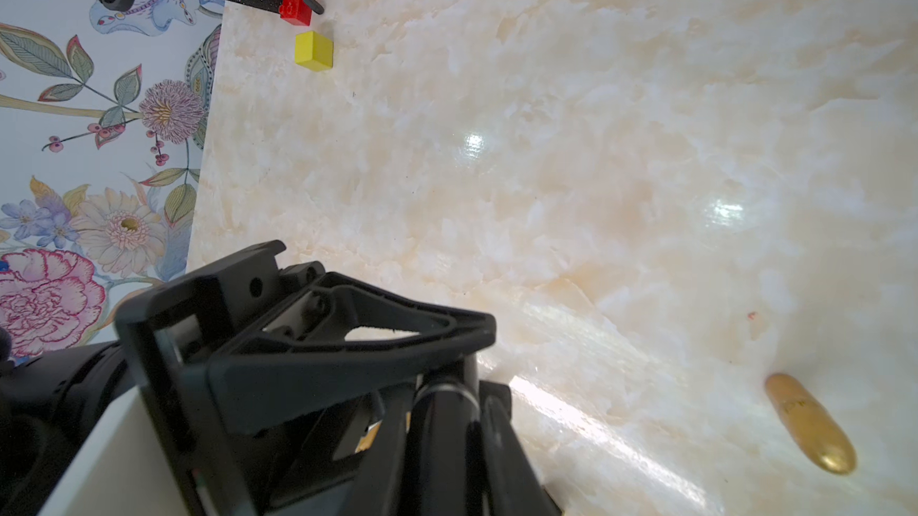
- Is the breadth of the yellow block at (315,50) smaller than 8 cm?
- yes
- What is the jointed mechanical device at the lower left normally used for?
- Grasping and picking up objects
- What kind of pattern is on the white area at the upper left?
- It has a colorful pattern of flowers and leaves.
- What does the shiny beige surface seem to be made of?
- It looks like polished marble or a marble-patterned tile.
